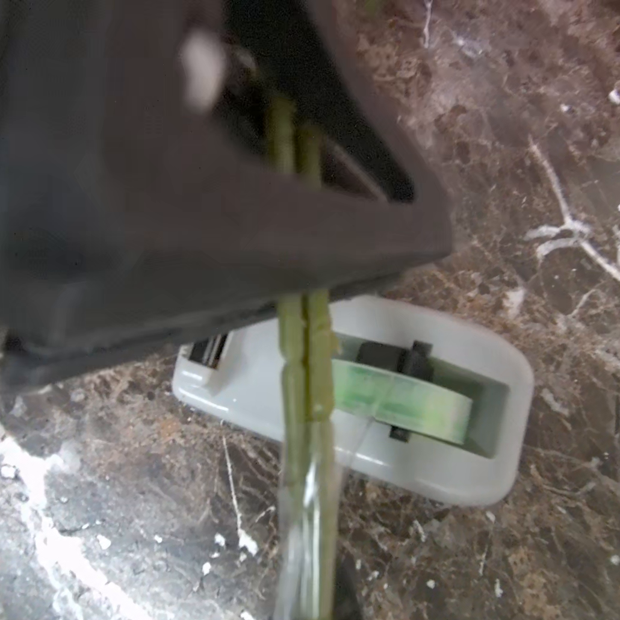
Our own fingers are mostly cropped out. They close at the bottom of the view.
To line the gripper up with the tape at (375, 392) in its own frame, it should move 1.6 centimeters to the right and 2.9 centimeters up.
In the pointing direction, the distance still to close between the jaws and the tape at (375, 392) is 3.5 centimeters.
